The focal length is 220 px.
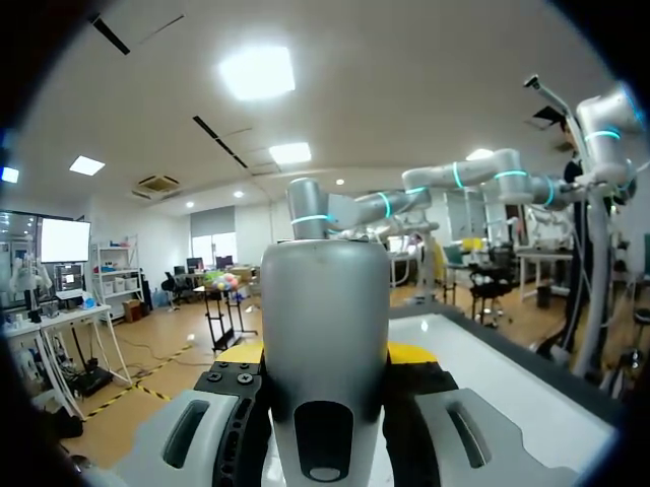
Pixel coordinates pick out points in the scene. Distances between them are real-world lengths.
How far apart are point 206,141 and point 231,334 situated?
2.564 metres

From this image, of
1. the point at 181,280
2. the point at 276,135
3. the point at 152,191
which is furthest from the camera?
the point at 181,280

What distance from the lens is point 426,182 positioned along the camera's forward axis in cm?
71.9

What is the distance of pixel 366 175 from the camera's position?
4328mm

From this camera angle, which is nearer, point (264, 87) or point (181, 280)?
point (264, 87)

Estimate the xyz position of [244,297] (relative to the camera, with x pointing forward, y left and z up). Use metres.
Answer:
(4.961, 2.131, -1.163)

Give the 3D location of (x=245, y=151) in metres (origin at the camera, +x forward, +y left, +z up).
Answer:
(2.860, 1.297, 1.520)

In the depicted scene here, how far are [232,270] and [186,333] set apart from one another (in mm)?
1264

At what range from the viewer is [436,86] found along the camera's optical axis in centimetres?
159.9

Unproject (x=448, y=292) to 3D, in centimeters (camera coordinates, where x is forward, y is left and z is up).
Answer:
(308.3, -192.0, -67.9)

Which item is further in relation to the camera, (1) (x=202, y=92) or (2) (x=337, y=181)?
(2) (x=337, y=181)

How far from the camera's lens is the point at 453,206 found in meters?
4.426

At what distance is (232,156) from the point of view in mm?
2890

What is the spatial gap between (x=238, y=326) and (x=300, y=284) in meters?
3.222

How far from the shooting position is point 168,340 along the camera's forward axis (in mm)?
2115

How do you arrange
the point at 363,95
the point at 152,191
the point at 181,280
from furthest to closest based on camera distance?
the point at 181,280, the point at 152,191, the point at 363,95

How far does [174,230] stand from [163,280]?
135.7 cm

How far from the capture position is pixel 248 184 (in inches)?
158.93

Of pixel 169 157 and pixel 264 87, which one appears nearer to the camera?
pixel 264 87

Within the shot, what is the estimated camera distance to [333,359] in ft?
0.220

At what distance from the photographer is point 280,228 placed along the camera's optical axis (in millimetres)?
4904

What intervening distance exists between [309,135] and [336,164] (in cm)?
125.2

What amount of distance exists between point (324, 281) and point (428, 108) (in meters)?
2.913
